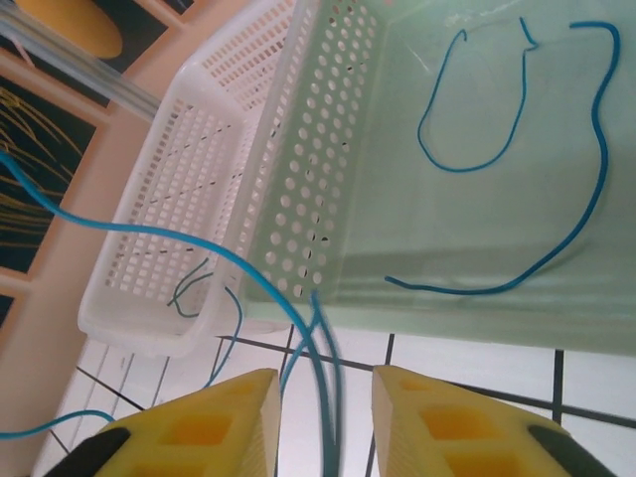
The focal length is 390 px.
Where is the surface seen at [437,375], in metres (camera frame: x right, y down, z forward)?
(0.072, 0.079, 0.233)

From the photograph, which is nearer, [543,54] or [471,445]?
[471,445]

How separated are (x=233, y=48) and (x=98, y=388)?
1.632 feet

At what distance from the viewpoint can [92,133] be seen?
76.6 centimetres

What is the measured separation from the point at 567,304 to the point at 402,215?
0.127m

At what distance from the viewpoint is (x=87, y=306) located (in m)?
0.399

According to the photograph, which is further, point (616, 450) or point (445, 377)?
point (445, 377)

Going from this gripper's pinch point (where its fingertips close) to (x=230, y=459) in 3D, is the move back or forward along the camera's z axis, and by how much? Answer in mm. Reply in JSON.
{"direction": "back", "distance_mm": 37}

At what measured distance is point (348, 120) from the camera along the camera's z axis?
13.73 inches

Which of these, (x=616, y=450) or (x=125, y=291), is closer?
(x=616, y=450)

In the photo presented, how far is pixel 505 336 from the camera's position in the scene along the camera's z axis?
13.9cm

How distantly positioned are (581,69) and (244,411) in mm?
281

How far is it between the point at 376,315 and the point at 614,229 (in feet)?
0.431

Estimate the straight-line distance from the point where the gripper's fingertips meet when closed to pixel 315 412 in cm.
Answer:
21.0

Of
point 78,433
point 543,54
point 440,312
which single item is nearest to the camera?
point 440,312

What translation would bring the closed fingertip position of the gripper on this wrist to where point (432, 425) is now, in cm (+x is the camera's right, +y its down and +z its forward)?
(1.9, -0.1, -2.1)

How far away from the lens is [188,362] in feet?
1.395

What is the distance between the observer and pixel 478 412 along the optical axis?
6.8 cm

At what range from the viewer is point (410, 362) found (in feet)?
0.813

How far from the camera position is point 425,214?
281 millimetres

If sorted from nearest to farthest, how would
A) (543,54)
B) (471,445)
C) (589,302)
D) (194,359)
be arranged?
(471,445), (589,302), (543,54), (194,359)

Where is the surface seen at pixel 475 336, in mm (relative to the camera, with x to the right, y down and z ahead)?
(59, 35, 147)

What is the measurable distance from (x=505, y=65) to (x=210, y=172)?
366mm

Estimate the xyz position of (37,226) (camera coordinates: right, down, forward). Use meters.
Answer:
(-0.501, -0.030, 0.693)

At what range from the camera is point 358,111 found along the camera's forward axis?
359 mm

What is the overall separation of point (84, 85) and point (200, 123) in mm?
414

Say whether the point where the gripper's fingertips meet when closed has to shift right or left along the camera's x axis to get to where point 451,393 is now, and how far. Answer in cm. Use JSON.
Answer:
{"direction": "right", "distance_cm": 2.4}
